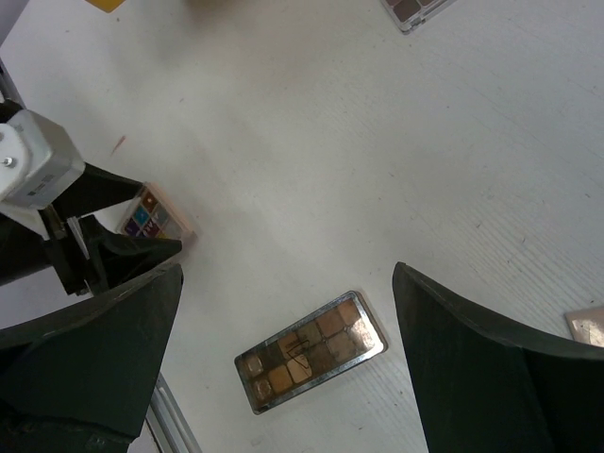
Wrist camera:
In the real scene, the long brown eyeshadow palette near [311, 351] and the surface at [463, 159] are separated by 193 millimetres, point to point.
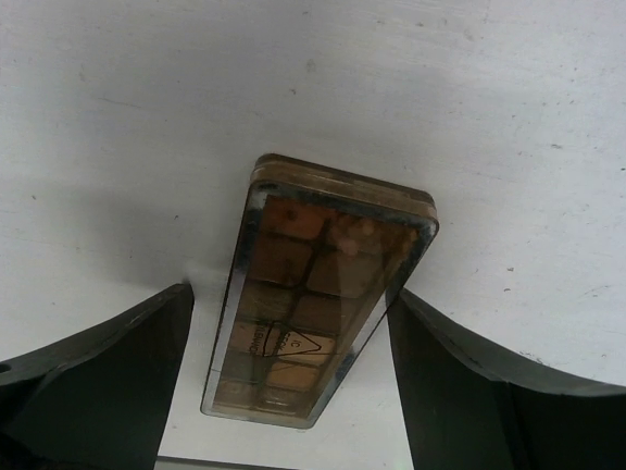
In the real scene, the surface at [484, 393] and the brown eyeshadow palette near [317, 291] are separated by 70 millimetres, point to point.
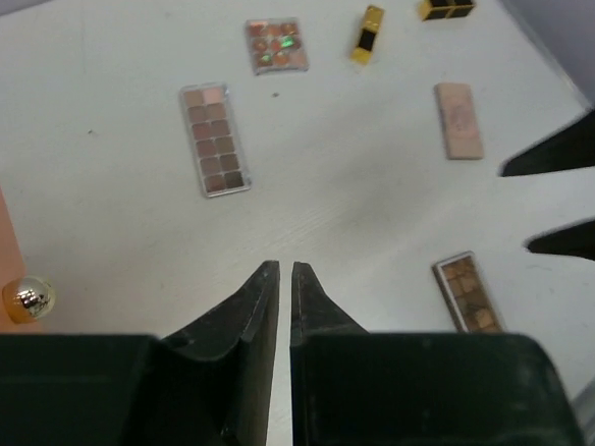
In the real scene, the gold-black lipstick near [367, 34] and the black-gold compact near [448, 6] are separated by 137 millimetres, point to point.
